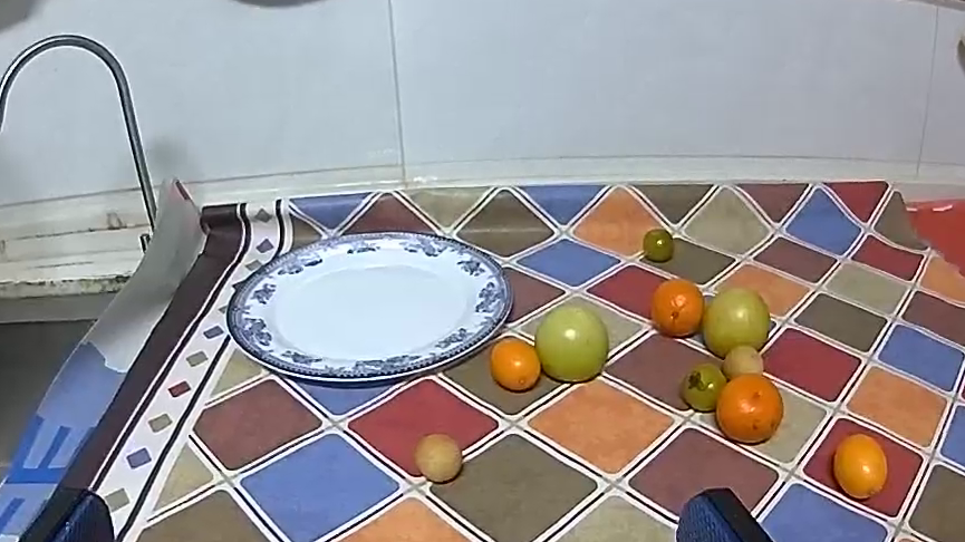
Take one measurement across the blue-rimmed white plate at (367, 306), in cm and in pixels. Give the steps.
Physical span ≈ 21.6 cm
Edge pixels: (227, 322), (511, 295)
Apparent span = √((511 − 227)² + (322 − 295)²) = 285 px
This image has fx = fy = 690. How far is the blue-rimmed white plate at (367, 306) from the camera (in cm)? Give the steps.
Distance from the camera = focal length × physical span / apparent span = 690 × 21.6 / 285 = 52.3 cm
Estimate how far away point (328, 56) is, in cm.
59.5
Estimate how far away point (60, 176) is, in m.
0.664
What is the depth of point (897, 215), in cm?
57.2
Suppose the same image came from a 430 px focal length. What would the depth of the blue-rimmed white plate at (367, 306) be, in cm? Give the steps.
Distance from the camera = focal length × physical span / apparent span = 430 × 21.6 / 285 = 32.6 cm
